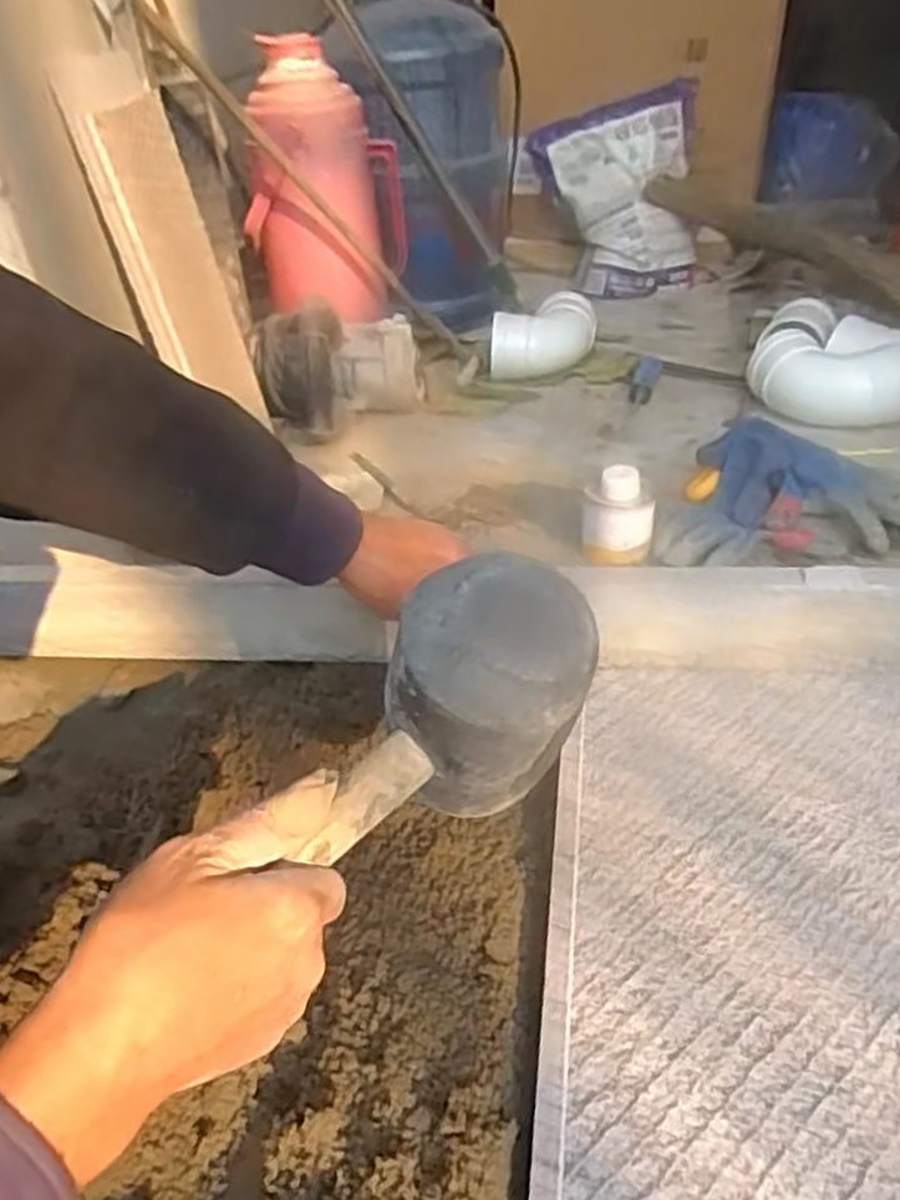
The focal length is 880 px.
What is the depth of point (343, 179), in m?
1.000
